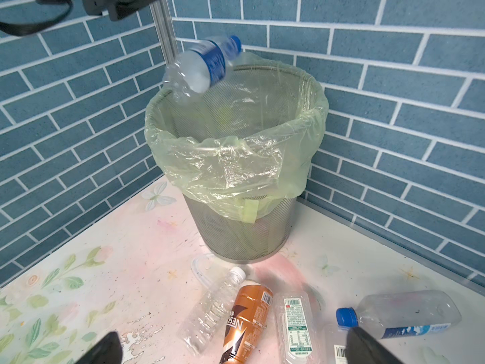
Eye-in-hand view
The axial distance from the jaws to the brown bottle at pixel [246, 332] is 0.17 m.
To bring the tool in line with the brown bottle at pixel [246, 332], nudge it right.
